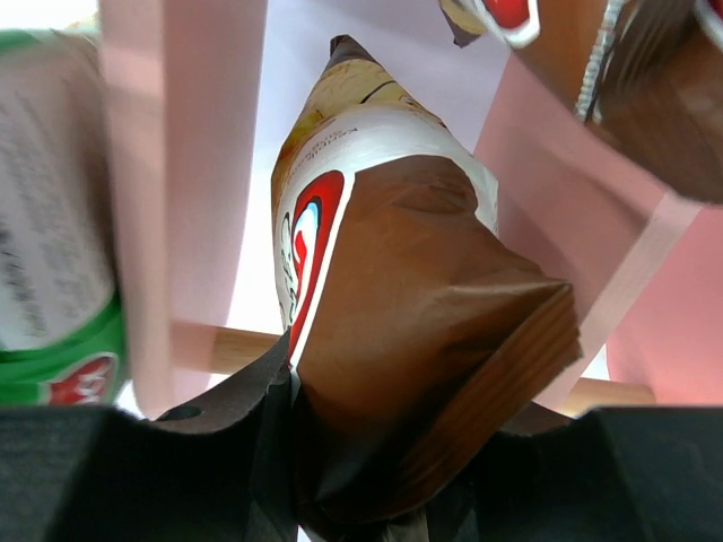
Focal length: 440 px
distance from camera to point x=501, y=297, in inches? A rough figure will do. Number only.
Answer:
3
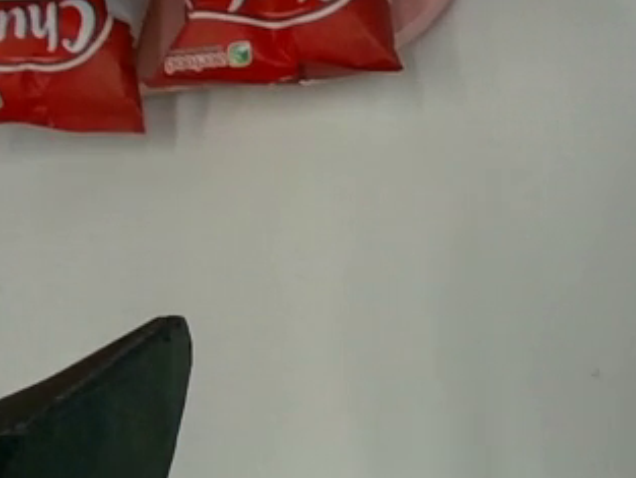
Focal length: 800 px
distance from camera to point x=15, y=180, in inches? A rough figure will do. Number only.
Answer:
26
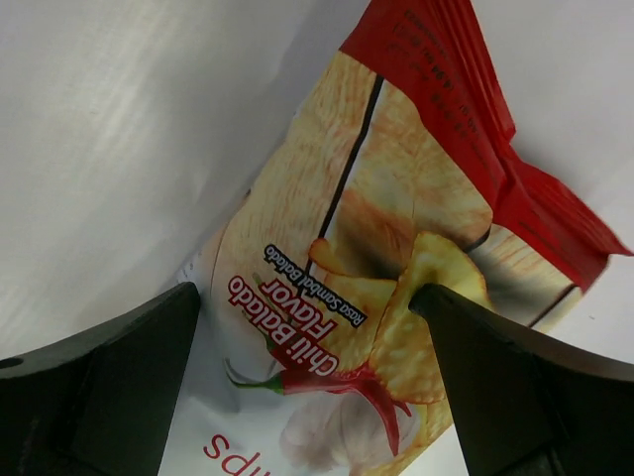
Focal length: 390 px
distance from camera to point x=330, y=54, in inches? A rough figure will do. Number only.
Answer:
6
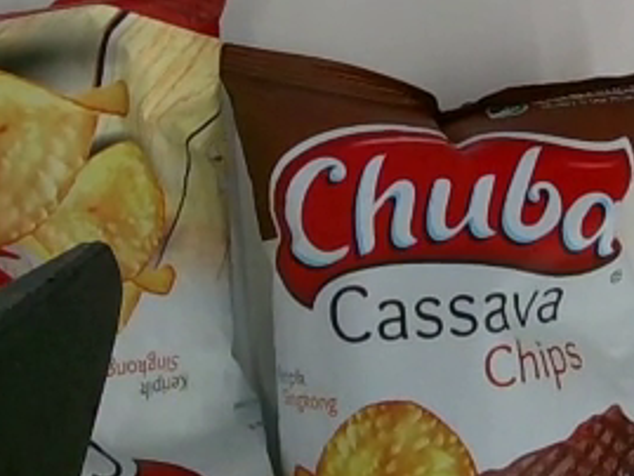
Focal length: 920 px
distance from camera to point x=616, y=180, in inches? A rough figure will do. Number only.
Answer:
12
